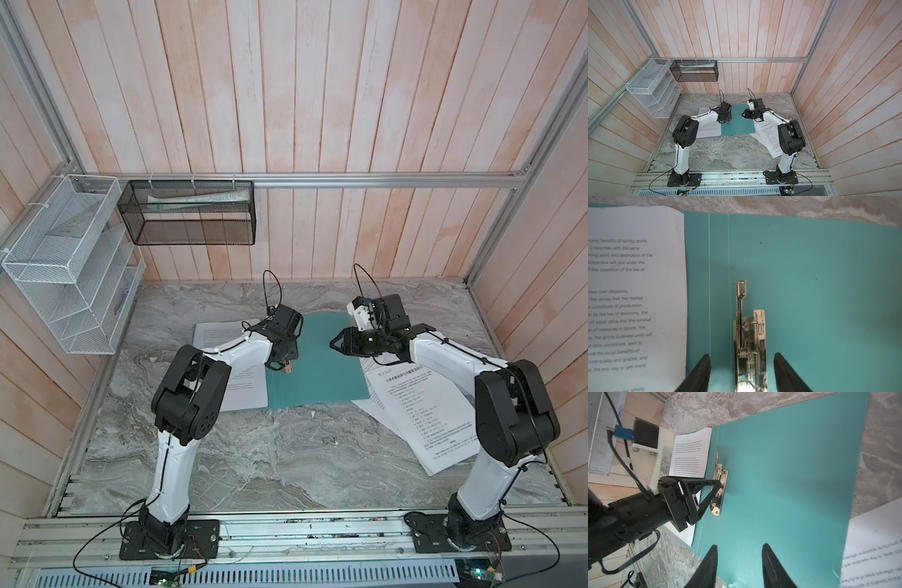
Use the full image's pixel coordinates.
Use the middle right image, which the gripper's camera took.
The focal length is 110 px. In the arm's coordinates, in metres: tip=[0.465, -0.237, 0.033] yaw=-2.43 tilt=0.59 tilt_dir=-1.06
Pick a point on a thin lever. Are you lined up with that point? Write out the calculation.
Thin lever: at (740, 288)
Spot straight below the gripper: (740, 356)
Error right in the picture: about 0.001 m
Error up in the picture: about 0.060 m
Picture right, in the arm's axes = (cos(yaw), sin(yaw)) = (cos(-2.43), sin(-2.43)) = (-0.757, -0.653)
Picture up, in the arm's axes = (-sin(yaw), cos(yaw)) = (0.653, -0.757)
Move = error right * picture right + error up * picture up = 0.001 * (-0.757, -0.653) + 0.060 * (0.653, -0.757) = (0.038, -0.046) m
Goal = tip + move = (0.465, -0.237) + (0.038, -0.046) = (0.503, -0.283) m
Distance to move = sqrt(0.038^2 + (-0.046)^2) = 0.060 m
Lined up (within 0.02 m)? 0.060 >= 0.02, so no
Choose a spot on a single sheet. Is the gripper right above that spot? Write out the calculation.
Single sheet: at (635, 281)
Spot straight below the gripper: (740, 356)
Error right in the picture: about -0.099 m
Error up in the picture: about 0.066 m
Picture right, in the arm's axes = (cos(yaw), sin(yaw)) = (cos(-2.43), sin(-2.43)) = (-0.757, -0.653)
Picture up, in the arm's axes = (-sin(yaw), cos(yaw)) = (0.653, -0.757)
Move = error right * picture right + error up * picture up = -0.099 * (-0.757, -0.653) + 0.066 * (0.653, -0.757) = (0.118, 0.015) m
Goal = tip + move = (0.465, -0.237) + (0.118, 0.015) = (0.583, -0.222) m
Distance to move = sqrt(0.118^2 + 0.015^2) = 0.119 m
Lined up (within 0.02 m)? 0.119 >= 0.02, so no
